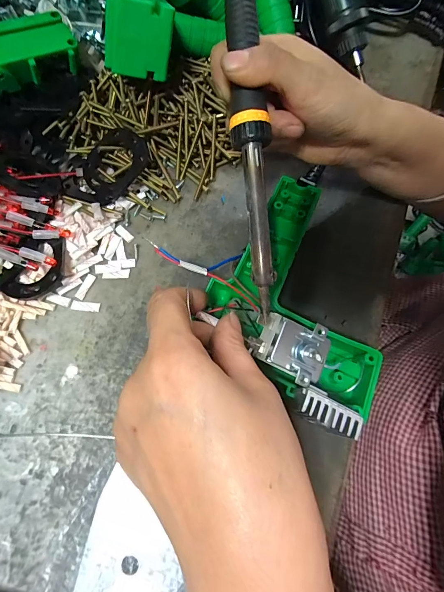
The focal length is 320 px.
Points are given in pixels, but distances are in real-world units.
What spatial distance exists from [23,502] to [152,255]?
0.578ft

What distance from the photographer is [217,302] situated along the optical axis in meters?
0.240

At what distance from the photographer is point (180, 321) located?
148 millimetres

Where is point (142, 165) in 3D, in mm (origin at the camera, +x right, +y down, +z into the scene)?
(-67, -110, 248)

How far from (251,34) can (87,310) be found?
0.697 ft

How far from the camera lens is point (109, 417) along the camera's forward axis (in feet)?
0.721

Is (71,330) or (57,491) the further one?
(71,330)

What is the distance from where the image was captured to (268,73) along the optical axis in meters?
0.166

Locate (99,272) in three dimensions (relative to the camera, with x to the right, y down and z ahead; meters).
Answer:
(-0.098, -0.022, 0.246)

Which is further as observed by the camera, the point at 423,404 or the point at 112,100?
the point at 423,404

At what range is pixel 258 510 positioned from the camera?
119mm

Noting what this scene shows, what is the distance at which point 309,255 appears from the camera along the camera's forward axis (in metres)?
0.273

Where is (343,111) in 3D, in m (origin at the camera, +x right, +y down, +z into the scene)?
(0.071, -0.113, 0.188)

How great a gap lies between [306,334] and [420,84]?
13.62 inches

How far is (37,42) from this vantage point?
231 millimetres

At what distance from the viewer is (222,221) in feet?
0.899

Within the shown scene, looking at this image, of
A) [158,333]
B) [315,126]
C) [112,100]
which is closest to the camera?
[158,333]

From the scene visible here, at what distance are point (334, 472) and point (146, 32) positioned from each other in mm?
324

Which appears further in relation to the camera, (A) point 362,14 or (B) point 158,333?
(A) point 362,14

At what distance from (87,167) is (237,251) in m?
0.146

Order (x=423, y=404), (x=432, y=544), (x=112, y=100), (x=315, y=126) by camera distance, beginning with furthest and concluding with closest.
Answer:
(x=423, y=404) → (x=432, y=544) → (x=112, y=100) → (x=315, y=126)

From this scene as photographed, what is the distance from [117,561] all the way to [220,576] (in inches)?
3.72

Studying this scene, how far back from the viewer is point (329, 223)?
283 mm
